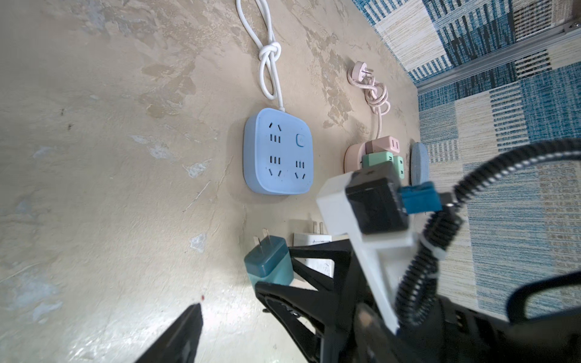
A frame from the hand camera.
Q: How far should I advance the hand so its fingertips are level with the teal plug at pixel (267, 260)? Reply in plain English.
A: Projected onto the approach axis, the distance from the fingertips to the teal plug at pixel (267, 260) comes to 6.9 centimeters.
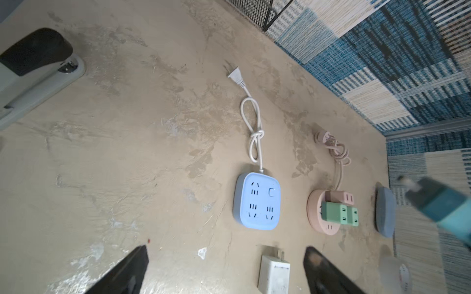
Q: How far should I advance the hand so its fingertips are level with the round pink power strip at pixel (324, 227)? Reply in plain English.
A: Projected onto the approach axis, the distance from the fingertips to the round pink power strip at pixel (324, 227) comes to 20.6 centimeters.
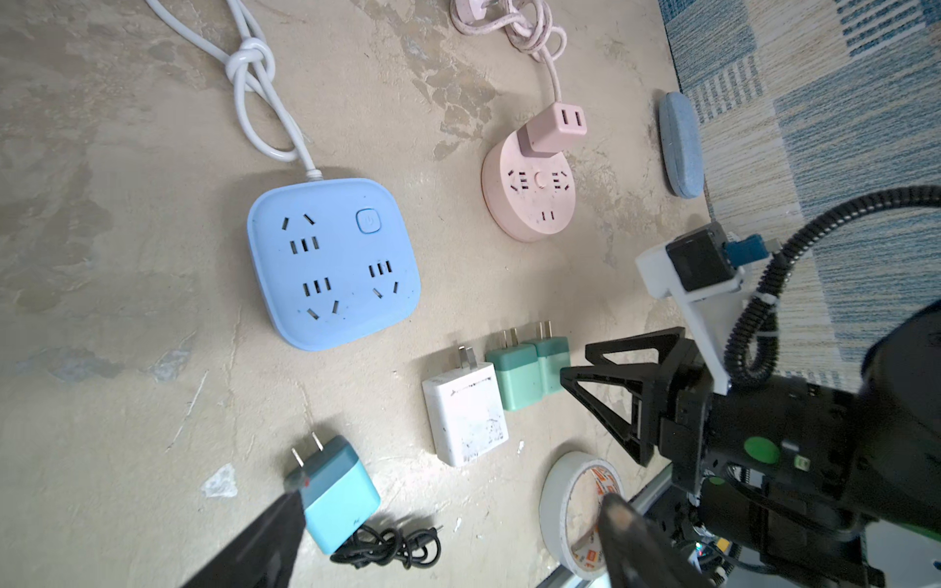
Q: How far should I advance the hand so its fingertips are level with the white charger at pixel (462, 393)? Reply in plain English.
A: Projected onto the approach axis, the distance from the fingertips to the white charger at pixel (462, 393) comes to 12.0 centimeters.
